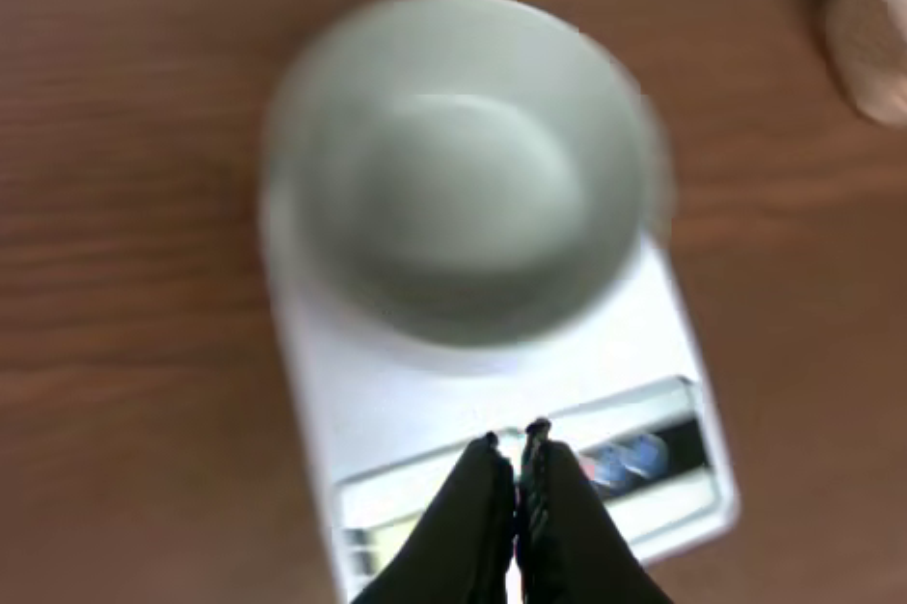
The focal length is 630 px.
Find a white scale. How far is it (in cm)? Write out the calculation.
Pixel: (398, 398)
Edges: (293, 395), (693, 344)
Span in the image = √((693 − 293)² + (395 − 344)²) = 403 px
Physical span ≈ 15.7 cm
Distance from the camera = focal length × physical span ÷ span in the image = 630 × 15.7 ÷ 403 = 24.5 cm
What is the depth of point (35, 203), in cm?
23.9
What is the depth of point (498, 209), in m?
0.24
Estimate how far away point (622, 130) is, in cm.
21.4
